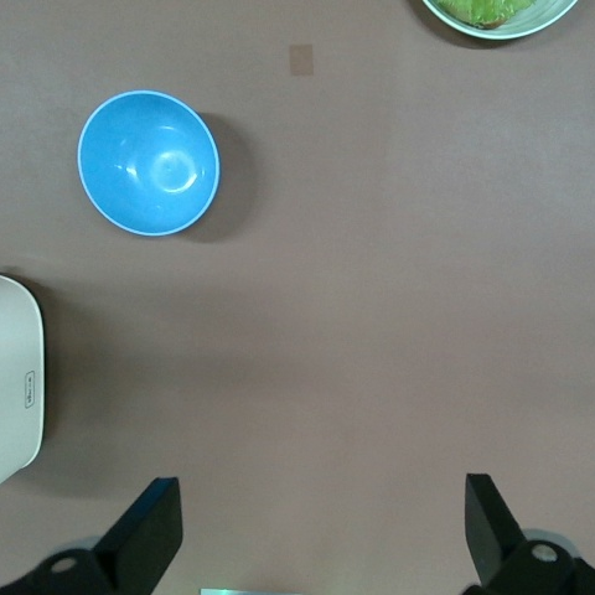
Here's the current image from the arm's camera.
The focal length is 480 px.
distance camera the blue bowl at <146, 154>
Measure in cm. 49.4 cm
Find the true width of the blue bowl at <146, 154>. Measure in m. 0.135 m
